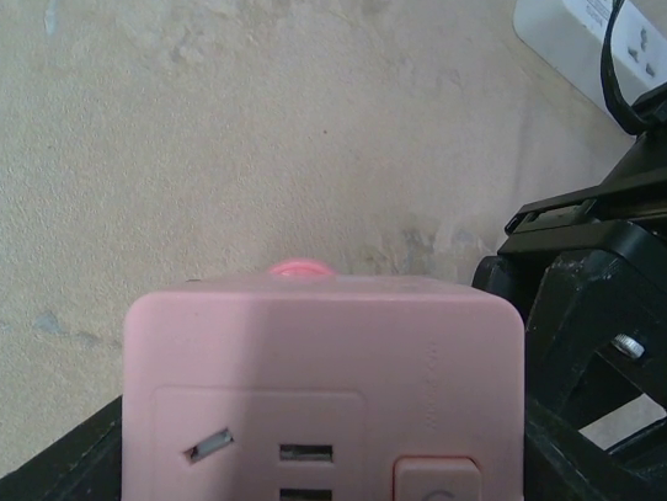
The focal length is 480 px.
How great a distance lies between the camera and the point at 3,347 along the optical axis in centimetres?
13.2

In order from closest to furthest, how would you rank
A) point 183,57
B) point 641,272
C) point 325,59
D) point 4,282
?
point 641,272 < point 4,282 < point 183,57 < point 325,59

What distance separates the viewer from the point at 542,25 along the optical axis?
0.883ft

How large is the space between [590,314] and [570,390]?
20 millimetres

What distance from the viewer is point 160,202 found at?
0.526ft

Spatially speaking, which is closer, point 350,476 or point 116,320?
point 350,476

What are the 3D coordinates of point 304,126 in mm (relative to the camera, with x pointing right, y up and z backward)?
(-12, 50, -194)

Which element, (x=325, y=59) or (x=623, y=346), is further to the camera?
(x=325, y=59)

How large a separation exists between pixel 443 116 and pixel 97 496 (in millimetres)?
216

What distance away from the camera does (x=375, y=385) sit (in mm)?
69

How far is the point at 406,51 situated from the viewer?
230mm

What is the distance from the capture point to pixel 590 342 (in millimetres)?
117

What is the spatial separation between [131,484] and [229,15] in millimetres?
170

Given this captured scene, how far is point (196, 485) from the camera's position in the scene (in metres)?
0.068

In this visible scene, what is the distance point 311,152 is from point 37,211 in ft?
0.329

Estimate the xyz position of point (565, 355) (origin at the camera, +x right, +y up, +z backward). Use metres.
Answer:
(0.056, -0.025, -0.118)

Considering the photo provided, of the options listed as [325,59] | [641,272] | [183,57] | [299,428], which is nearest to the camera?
[299,428]

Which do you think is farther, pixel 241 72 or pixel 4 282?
pixel 241 72

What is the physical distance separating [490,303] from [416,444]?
23mm

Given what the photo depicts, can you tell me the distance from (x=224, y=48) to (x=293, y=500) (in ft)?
0.533

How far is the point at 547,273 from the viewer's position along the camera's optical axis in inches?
5.08

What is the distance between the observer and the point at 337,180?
200mm

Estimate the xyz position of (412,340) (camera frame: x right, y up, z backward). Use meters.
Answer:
(0.011, -0.013, -0.070)
